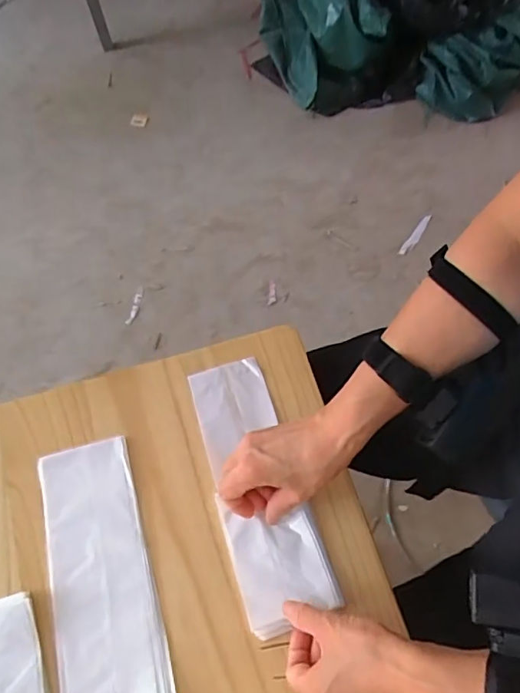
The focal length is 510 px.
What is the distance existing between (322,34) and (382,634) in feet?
4.257

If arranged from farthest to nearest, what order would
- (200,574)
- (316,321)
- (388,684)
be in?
(316,321)
(200,574)
(388,684)

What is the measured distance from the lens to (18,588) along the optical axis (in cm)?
44.9

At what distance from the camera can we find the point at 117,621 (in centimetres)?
43.2

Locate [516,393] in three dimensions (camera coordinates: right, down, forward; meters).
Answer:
(0.247, 0.045, 0.480)

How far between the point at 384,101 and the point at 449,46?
18.5 centimetres

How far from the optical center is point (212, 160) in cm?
124.1

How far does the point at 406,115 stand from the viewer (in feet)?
4.204

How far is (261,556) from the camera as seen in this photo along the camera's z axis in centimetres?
44.7

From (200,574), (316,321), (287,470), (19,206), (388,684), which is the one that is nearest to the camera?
(388,684)

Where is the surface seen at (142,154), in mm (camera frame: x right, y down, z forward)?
(-274, -450, 1239)

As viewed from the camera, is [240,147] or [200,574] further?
[240,147]

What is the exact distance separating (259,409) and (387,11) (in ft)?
3.540

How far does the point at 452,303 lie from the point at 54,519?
0.385 meters

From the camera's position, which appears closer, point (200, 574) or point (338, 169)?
point (200, 574)

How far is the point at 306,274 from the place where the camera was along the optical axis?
1.118 metres

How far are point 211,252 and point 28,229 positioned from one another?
40.8cm

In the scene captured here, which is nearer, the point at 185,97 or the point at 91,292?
the point at 91,292

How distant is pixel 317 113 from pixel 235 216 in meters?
0.341

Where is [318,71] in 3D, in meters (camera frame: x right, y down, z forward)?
(0.140, -0.651, 1.228)

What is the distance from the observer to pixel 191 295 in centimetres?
109.6

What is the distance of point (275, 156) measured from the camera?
4.079 feet

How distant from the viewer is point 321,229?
1.163m
